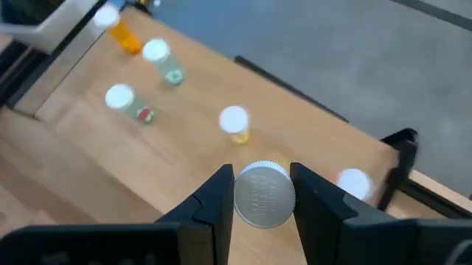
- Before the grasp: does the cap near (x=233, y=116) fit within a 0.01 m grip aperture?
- no
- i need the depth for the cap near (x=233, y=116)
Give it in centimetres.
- Around 22.0 cm.
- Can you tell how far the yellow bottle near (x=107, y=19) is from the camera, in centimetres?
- Around 26.4 cm.
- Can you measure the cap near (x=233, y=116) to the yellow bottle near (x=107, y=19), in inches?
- About 7.3 in, straight-line.
